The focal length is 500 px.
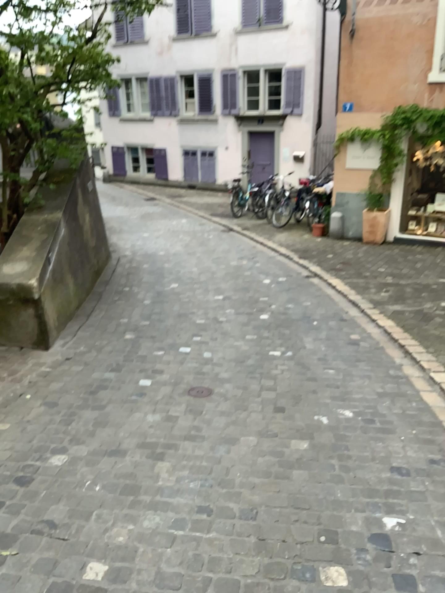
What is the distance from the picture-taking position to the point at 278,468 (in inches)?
99.7

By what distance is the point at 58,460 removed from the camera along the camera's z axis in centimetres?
257

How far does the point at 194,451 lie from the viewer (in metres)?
2.68

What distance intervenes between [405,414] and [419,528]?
3.48 ft

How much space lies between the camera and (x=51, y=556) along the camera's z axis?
1.96 metres

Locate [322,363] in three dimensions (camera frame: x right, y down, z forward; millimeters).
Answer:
(791, 580, 3902)

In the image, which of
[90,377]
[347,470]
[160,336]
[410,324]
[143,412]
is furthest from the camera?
[410,324]

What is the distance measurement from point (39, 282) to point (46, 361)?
634 mm

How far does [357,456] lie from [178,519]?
1.03 m

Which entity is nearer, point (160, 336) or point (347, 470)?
point (347, 470)

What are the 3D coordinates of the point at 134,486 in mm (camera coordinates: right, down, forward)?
(-417, 941, 2377)

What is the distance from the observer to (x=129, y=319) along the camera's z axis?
462 centimetres

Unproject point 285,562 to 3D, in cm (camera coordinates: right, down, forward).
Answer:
(25, 107, 194)

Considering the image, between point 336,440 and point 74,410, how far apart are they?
1.60 metres

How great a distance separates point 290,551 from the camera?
198cm

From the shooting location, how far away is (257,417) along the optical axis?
3.06 m

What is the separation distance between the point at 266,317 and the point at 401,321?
1.26 metres

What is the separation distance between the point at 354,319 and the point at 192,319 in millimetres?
1542

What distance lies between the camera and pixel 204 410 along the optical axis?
313cm

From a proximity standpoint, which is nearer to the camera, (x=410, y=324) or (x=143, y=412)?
(x=143, y=412)

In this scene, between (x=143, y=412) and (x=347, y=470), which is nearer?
(x=347, y=470)

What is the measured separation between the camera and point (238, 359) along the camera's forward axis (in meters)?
3.97

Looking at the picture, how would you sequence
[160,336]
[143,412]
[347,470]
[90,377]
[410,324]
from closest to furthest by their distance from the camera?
[347,470] → [143,412] → [90,377] → [160,336] → [410,324]
